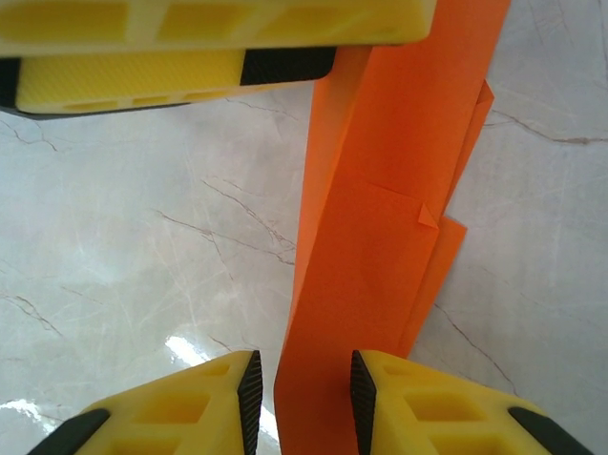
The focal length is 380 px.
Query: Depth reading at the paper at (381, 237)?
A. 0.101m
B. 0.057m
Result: A.
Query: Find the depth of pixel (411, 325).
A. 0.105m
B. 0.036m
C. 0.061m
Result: A.
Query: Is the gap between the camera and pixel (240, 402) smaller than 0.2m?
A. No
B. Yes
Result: B.
